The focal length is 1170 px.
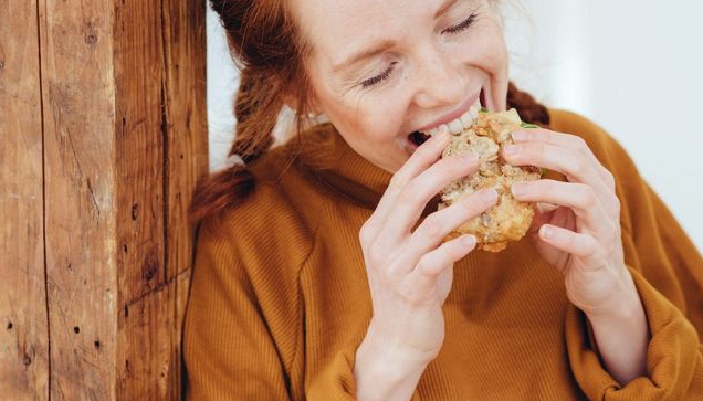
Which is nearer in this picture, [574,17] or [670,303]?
[670,303]

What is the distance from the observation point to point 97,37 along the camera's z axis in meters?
1.12

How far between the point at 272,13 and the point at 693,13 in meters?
1.30

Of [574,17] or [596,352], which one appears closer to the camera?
[596,352]

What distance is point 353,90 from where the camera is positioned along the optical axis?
1.22 metres

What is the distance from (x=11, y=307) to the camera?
122cm

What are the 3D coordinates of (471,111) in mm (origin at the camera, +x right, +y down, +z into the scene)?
(120, -90, 1188)

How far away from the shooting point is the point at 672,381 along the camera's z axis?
126 centimetres

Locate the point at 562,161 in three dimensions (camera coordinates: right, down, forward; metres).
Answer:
(0.21, -0.04, 1.16)

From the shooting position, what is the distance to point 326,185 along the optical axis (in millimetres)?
1379

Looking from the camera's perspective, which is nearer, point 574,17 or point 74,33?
point 74,33

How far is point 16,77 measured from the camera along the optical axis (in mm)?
1172

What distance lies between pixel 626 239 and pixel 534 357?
0.67ft

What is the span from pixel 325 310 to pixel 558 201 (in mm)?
309

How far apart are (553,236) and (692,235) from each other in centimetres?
128

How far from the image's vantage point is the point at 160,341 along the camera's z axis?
4.14 feet

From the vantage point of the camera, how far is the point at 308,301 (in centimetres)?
131

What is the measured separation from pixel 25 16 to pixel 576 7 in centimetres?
190

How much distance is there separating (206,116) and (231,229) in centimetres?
14

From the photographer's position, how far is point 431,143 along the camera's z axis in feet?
3.74

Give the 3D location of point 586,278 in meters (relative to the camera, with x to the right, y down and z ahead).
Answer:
(0.24, 0.08, 1.22)
